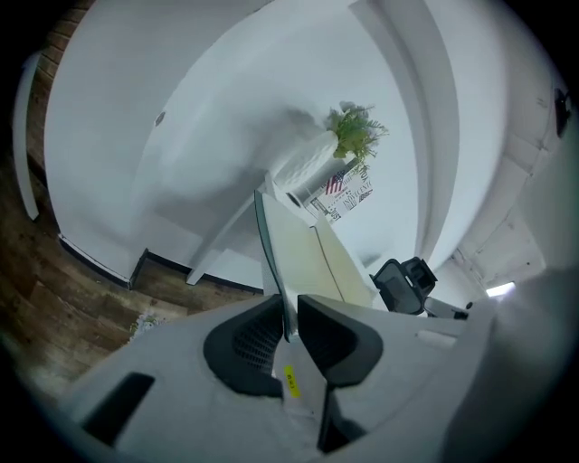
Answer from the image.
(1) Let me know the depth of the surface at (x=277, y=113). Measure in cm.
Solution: Approx. 31.3 cm.
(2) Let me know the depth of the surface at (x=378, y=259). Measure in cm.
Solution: Approx. 113.2 cm.
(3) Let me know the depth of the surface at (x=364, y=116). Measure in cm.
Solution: Approx. 23.3 cm.
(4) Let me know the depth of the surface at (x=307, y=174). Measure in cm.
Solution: Approx. 34.4 cm.
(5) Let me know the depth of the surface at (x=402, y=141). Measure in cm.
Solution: Approx. 41.7 cm.
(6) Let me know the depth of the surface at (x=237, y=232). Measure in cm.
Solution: Approx. 56.0 cm.
